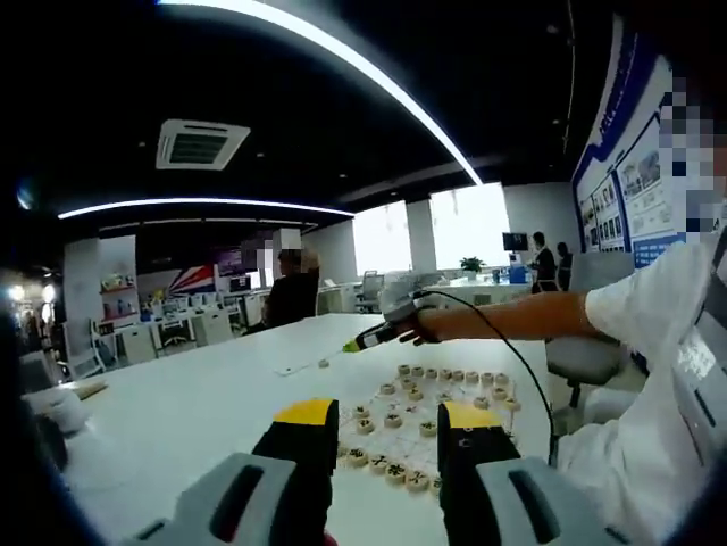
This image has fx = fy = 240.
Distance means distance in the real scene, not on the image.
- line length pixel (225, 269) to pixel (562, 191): 5.960 metres
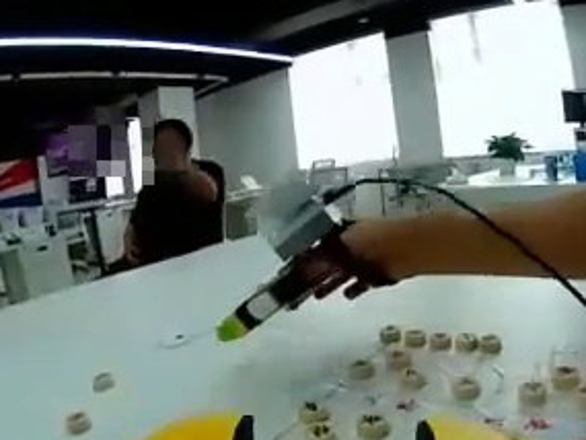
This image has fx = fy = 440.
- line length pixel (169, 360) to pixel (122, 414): 0.138 metres
